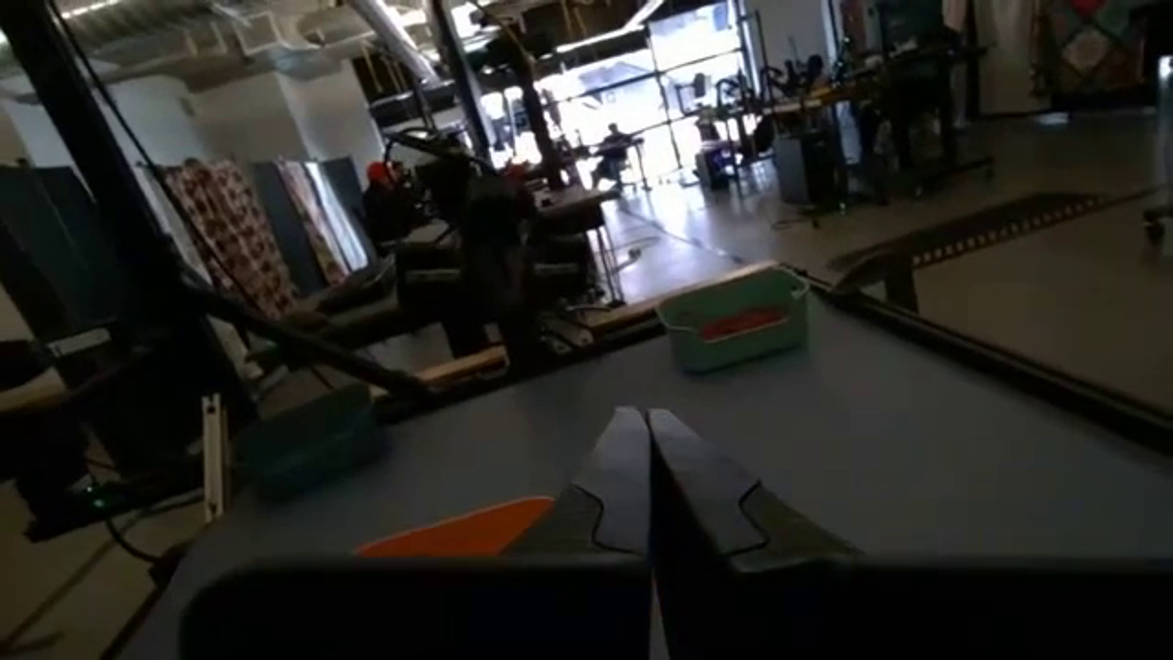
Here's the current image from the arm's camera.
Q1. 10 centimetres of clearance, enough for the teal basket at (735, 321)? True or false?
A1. False

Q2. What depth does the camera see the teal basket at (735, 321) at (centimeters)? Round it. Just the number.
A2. 68

